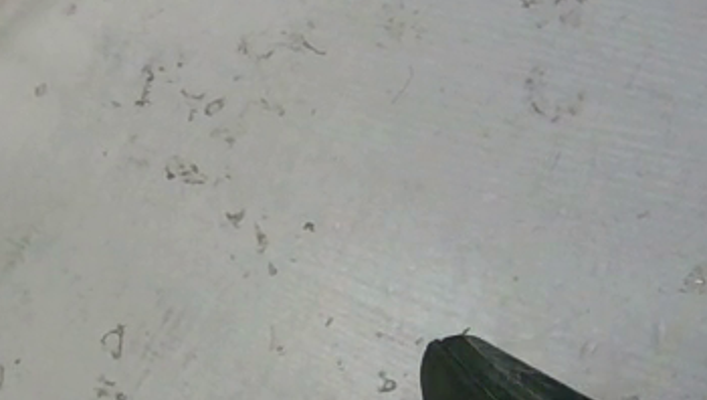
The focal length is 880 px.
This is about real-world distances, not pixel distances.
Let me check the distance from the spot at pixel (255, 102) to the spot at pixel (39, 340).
0.14 m.
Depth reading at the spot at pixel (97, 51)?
0.42 m.
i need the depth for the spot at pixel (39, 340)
0.37 m.
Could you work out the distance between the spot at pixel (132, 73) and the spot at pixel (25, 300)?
0.12 m.
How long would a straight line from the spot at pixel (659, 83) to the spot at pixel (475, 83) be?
0.06 m.
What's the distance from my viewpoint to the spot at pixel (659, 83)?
0.34 m.
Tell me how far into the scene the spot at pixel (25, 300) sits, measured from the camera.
0.38 m.
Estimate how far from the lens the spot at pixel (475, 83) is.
0.36 m.
